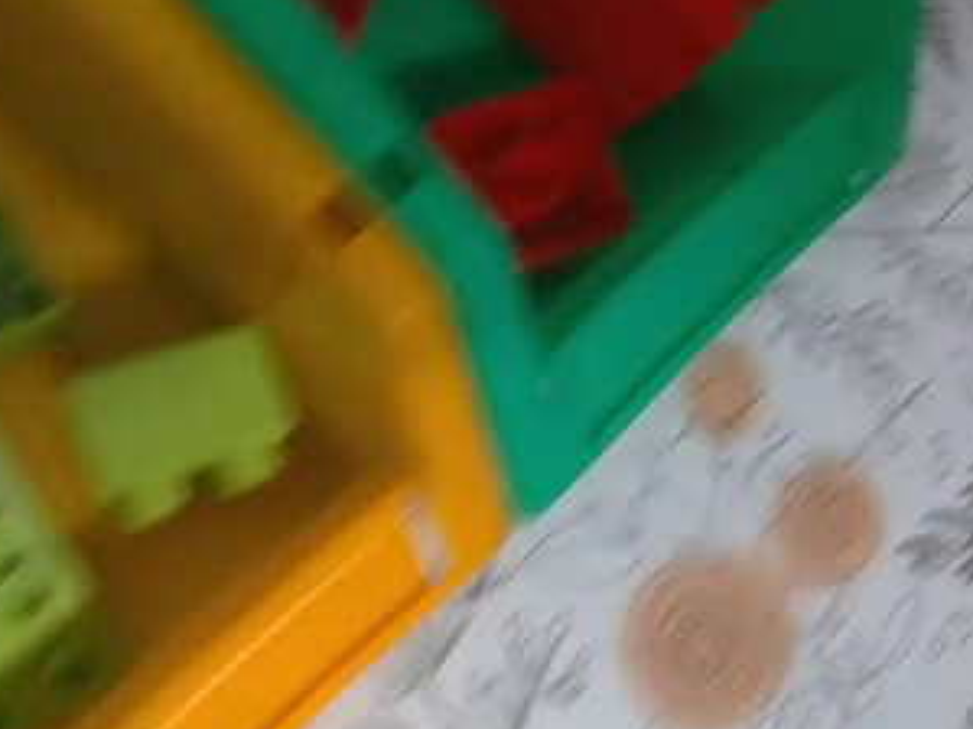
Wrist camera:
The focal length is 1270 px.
If a person has spotted the lime green brick located at column 177, row 421, is looking rightward in the picture the right advice for finding the small red plastic brick located at column 532, row 151?
Yes

In pixel coordinates, is x of the lime green brick located at column 177, row 421 minus x of the small red plastic brick located at column 532, row 151 positive or negative?
Negative

